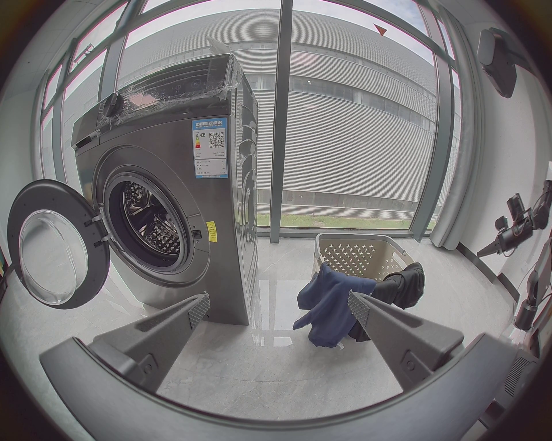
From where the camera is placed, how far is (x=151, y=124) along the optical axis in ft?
0.703

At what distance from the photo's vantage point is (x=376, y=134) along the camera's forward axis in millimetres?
895

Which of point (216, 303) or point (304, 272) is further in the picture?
point (304, 272)

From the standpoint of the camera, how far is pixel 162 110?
7.98 inches

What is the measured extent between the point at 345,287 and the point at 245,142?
46.6cm

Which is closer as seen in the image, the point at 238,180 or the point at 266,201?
the point at 238,180

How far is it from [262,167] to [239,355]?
3.436 ft

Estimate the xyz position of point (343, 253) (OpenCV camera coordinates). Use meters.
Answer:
(0.312, 0.152, 0.641)

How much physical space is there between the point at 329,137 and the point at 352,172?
1.069ft

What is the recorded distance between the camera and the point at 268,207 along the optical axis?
3.752 ft

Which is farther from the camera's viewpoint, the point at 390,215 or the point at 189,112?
the point at 390,215

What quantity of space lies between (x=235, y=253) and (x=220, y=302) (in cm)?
24.9

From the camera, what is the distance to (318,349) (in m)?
0.473

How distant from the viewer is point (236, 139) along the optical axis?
0.880 feet

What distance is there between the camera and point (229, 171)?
0.270m

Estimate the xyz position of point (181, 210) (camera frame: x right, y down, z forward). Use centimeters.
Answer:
(-22.2, -2.3, 31.6)

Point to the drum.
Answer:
(147, 223)

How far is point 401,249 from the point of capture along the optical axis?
0.512m
